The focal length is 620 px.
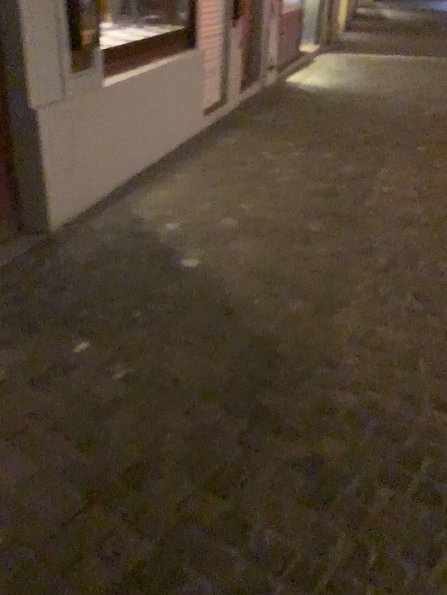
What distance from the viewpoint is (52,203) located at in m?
3.25

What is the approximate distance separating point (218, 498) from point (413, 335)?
125 centimetres

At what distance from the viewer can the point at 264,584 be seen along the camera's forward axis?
1.45m

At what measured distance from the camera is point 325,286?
291 centimetres

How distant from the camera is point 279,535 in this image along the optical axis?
1590 mm

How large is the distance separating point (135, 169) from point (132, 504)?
114 inches

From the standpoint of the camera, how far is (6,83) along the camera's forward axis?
2880 mm

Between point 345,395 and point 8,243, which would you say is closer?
point 345,395

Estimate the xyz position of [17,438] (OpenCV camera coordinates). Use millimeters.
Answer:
(-621, 427, 1830)

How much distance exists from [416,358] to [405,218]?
1664mm

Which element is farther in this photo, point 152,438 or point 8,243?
point 8,243

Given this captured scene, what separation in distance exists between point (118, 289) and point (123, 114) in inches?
62.3

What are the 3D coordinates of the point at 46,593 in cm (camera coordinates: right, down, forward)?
(-41, 68, 139)

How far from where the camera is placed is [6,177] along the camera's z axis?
3026 mm

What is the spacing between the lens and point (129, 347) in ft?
7.67

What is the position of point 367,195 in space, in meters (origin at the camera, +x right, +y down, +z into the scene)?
(0.97, -0.69, 4.20)

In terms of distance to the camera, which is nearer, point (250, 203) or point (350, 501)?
point (350, 501)

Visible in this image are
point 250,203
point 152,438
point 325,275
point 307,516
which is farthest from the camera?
point 250,203

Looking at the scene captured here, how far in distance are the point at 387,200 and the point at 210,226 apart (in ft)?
4.46

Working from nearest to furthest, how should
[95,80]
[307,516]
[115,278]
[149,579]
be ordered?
[149,579] → [307,516] → [115,278] → [95,80]

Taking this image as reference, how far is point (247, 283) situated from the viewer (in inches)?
113

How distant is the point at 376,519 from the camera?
5.45 ft

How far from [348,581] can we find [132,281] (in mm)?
1689
